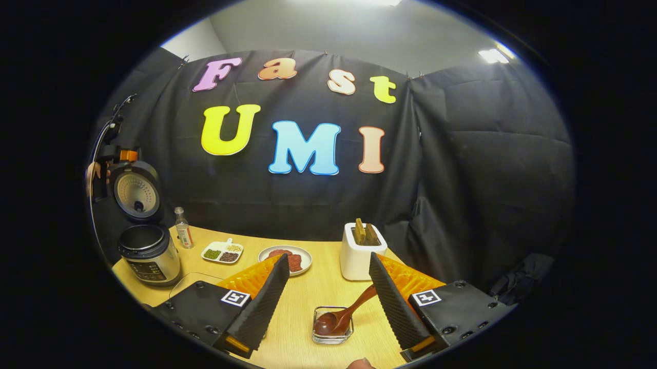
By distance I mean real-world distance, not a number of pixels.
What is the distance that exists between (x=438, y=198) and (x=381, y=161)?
1.445 ft

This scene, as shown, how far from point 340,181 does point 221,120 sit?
31.17 inches

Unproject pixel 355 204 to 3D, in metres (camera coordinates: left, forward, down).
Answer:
(-0.157, 0.973, 0.111)

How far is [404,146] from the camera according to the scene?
0.990 m

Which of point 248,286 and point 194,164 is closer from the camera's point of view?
point 248,286

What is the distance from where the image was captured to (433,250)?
0.741 meters

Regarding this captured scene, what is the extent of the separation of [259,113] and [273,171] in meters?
0.393

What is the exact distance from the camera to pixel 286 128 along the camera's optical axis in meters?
0.824

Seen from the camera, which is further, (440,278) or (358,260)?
(440,278)

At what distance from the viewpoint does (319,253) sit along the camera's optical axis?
2.142ft

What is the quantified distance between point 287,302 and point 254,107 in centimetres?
99.7

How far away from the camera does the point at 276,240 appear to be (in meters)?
0.736

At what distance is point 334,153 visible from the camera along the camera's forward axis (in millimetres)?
913

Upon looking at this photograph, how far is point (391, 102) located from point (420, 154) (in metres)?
0.480

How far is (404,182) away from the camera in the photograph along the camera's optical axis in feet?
3.240

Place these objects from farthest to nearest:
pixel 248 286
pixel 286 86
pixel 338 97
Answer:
1. pixel 338 97
2. pixel 286 86
3. pixel 248 286

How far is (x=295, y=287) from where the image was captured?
16.57 inches

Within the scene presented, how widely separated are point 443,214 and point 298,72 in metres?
1.316

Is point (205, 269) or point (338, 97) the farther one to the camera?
point (338, 97)

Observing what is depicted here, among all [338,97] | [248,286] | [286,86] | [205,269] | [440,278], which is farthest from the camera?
[338,97]

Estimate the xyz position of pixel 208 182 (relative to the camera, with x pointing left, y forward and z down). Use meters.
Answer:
(0.655, 0.725, -0.032)

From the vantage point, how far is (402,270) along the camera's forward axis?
101 mm

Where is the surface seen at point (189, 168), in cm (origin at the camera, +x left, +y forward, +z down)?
(78.4, 67.0, -12.4)
